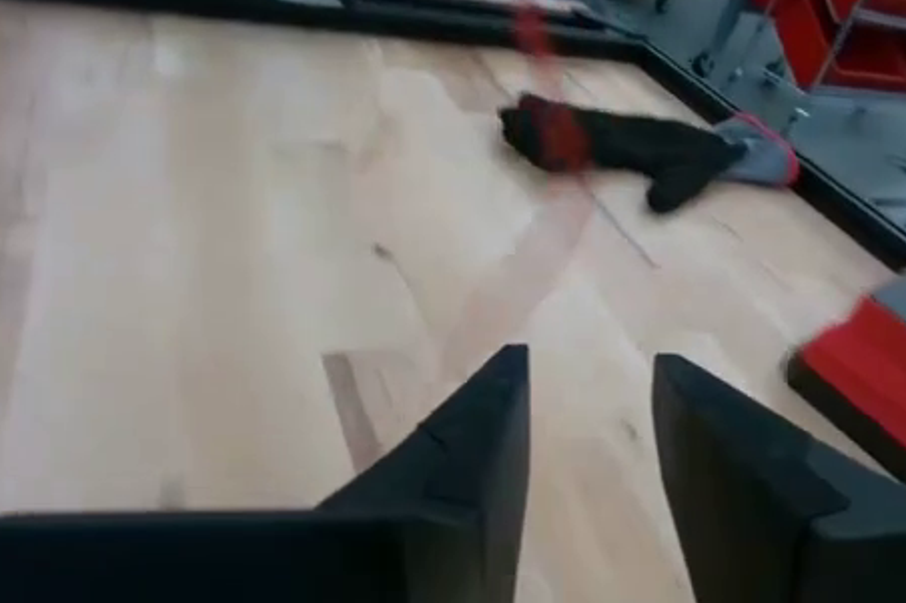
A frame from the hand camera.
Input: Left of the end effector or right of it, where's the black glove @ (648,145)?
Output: right
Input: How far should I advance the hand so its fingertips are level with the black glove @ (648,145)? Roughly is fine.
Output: 34 centimetres
